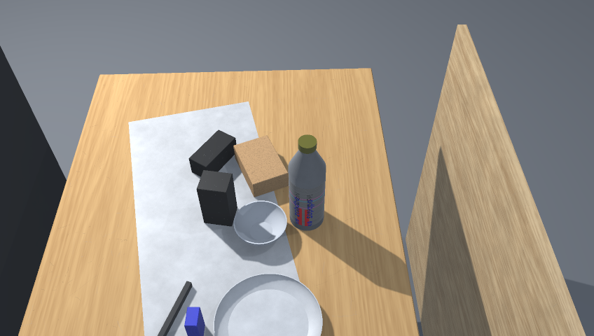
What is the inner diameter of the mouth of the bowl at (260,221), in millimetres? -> ~90 mm
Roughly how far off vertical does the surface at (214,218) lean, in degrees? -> ~0°
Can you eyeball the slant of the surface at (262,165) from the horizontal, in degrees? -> ~0°
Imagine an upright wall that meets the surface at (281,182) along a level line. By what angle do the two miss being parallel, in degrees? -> ~0°
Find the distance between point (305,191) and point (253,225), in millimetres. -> ~146 mm
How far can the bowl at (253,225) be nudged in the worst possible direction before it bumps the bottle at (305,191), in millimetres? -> ~10 mm
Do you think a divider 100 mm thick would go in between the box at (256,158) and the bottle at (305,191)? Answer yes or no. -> no
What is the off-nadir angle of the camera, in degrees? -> ~41°
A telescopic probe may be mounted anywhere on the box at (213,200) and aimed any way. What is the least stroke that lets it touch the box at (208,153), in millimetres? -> ~57 mm
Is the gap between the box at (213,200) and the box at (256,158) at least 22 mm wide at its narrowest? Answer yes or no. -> yes
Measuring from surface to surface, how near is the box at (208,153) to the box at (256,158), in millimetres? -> ~7 mm
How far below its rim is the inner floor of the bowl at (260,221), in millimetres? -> ~29 mm
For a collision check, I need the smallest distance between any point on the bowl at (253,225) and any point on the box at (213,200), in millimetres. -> ~8 mm
